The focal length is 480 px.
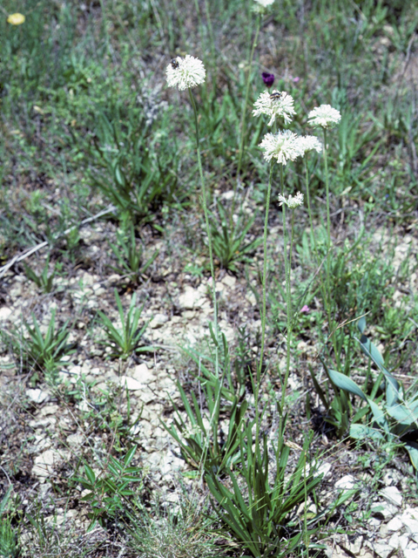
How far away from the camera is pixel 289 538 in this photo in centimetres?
202

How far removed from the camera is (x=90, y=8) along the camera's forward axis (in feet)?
15.8

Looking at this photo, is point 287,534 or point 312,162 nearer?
point 287,534

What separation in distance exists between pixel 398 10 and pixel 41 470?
202 inches

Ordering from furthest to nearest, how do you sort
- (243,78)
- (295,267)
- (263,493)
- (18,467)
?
(243,78) → (295,267) → (18,467) → (263,493)

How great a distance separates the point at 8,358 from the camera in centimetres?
273

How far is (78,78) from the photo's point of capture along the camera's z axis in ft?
13.3

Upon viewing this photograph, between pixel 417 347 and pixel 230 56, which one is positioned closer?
pixel 417 347

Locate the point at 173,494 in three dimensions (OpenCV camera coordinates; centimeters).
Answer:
(-16, 99, 220)

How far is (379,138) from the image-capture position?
368 cm

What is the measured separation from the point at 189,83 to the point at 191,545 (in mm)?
1735

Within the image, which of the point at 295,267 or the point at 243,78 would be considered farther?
the point at 243,78

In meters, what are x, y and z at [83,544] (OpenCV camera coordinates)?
(-0.52, 1.10, 2.00)

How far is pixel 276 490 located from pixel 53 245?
84.7 inches

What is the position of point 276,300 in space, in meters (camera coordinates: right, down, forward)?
(0.39, 0.12, 2.79)

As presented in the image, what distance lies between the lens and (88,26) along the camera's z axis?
458 centimetres

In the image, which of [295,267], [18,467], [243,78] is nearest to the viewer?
[18,467]

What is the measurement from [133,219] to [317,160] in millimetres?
1352

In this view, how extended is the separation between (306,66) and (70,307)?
2854 mm

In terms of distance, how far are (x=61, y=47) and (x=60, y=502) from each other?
3.73m

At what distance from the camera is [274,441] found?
7.41ft

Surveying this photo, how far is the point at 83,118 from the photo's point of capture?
12.6 feet

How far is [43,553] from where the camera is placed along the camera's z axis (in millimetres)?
1908
